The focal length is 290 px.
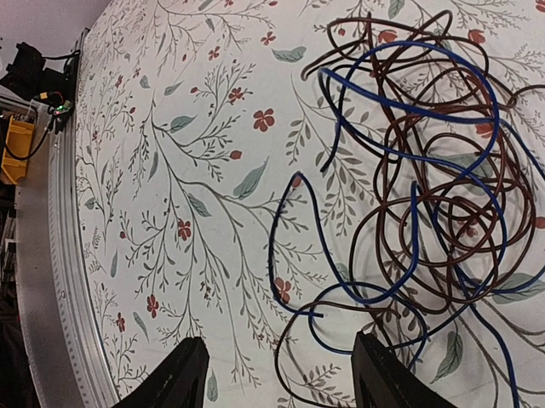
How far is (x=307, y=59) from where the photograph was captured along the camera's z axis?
0.556ft

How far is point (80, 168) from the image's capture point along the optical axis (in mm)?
337

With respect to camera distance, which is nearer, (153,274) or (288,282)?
(288,282)

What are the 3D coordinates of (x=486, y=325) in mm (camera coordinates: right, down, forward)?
(96, 56, 98)

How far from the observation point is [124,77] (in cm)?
30.8

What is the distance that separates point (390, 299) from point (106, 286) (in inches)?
10.56

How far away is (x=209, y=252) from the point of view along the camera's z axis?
7.37 inches

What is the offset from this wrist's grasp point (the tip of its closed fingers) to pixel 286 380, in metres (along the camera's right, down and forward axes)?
(0.006, 0.050, 0.052)

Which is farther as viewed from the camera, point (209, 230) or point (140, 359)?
point (140, 359)

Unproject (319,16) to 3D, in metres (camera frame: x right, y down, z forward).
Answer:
(0.032, -0.128, 0.170)

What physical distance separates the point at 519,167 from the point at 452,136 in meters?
0.04

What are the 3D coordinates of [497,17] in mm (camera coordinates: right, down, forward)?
(128, -106, 107)

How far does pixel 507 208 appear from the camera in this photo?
0.10 metres

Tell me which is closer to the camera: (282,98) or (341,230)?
(341,230)

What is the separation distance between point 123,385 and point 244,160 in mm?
259

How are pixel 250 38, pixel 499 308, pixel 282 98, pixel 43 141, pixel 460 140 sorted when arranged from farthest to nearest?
pixel 43 141 > pixel 250 38 > pixel 282 98 > pixel 460 140 > pixel 499 308

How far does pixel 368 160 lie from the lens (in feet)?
0.47

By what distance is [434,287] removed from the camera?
11.5 centimetres

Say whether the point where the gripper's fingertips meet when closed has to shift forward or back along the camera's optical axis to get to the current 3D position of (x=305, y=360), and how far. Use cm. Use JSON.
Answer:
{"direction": "forward", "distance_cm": 4.9}

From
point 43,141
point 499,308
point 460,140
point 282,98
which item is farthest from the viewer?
point 43,141

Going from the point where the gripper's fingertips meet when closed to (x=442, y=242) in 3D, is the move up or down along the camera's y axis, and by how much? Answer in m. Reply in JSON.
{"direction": "up", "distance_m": 0.035}

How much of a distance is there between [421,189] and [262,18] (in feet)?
0.58

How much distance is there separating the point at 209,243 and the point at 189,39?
0.20m

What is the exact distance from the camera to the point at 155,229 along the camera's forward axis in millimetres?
222

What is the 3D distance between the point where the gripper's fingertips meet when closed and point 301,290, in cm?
5.9

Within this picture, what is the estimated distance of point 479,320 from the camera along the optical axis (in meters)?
0.10

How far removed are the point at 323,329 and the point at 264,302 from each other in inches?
1.50
